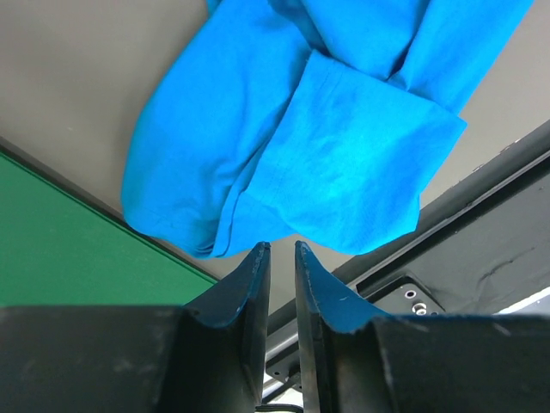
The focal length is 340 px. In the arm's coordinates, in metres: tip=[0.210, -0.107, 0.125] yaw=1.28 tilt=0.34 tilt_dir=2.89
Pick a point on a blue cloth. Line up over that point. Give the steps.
Blue cloth: at (304, 118)
Going straight down, the gripper lands at: (284, 169)
Offset right in the picture ≈ 0.012 m
Offset up in the picture ≈ 0.035 m
Picture right, in the arm's axes = (cos(yaw), sin(yaw)) = (cos(1.28), sin(1.28)) = (0.287, 0.958)
Picture up, in the arm's axes = (-sin(yaw), cos(yaw)) = (-0.958, 0.287)
Move = offset right × picture right + offset up × picture up = 0.012 × (0.287, 0.958) + 0.035 × (-0.958, 0.287) = (-0.030, 0.022) m
Goal = tip + move = (0.210, -0.107) + (-0.030, 0.022) = (0.180, -0.085) m
Distance to move = √((-0.030)² + 0.022²) = 0.037 m
Lined up before moving (within 0.02 m)? 0.037 ≥ 0.02, so no
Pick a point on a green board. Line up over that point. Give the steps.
Green board: at (65, 254)
Going straight down, the gripper lands at: (284, 169)
Offset right in the picture ≈ -0.180 m
Offset up in the picture ≈ -0.077 m
Picture right, in the arm's axes = (cos(yaw), sin(yaw)) = (cos(1.28), sin(1.28)) = (0.287, 0.958)
Picture up, in the arm's axes = (-sin(yaw), cos(yaw)) = (-0.958, 0.287)
Move = offset right × picture right + offset up × picture up = -0.180 × (0.287, 0.958) + (-0.077) × (-0.958, 0.287) = (0.022, -0.195) m
Goal = tip + move = (0.210, -0.107) + (0.022, -0.195) = (0.232, -0.302) m
Distance to move = √(0.022² + (-0.195)²) = 0.196 m
Lined up before moving (within 0.02 m)? 0.196 ≥ 0.02, so no
